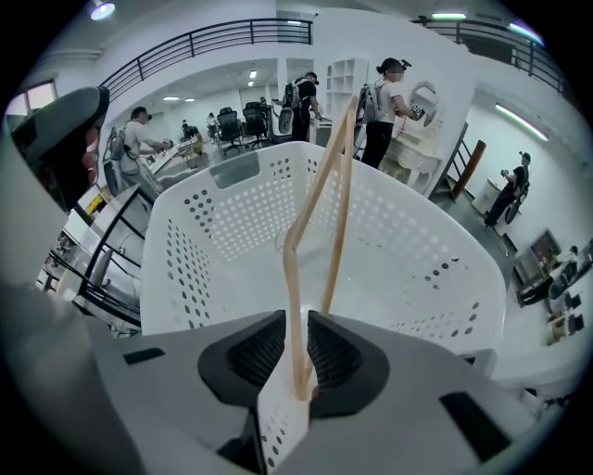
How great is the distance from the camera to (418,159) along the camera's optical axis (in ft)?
3.442

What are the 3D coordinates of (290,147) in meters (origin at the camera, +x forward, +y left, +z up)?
(0.224, 0.012, 0.169)

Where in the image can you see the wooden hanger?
(293, 305)

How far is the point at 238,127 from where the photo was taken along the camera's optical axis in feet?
8.859

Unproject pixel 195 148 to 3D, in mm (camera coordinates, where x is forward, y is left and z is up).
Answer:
(3049, 2931, 2682)

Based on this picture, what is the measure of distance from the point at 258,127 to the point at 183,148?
7.029 ft

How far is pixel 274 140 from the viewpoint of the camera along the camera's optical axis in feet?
10.659

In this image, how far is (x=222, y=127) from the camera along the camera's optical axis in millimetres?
2542

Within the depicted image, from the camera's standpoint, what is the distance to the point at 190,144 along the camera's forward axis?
9.301 feet

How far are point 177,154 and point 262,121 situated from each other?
241.2 cm

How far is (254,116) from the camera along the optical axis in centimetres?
263.2

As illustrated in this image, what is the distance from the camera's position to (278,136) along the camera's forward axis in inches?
123.05

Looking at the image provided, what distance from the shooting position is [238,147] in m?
3.195
